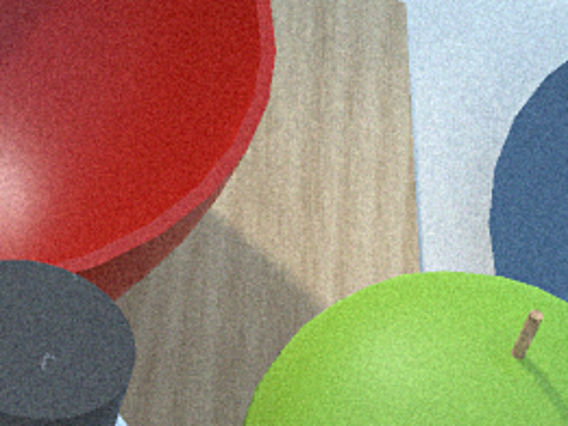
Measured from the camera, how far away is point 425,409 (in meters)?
0.447

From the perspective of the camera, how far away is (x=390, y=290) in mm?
472

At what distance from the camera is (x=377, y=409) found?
44.8 centimetres

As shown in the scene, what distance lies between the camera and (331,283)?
1.857ft

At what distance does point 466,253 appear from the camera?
0.588 m
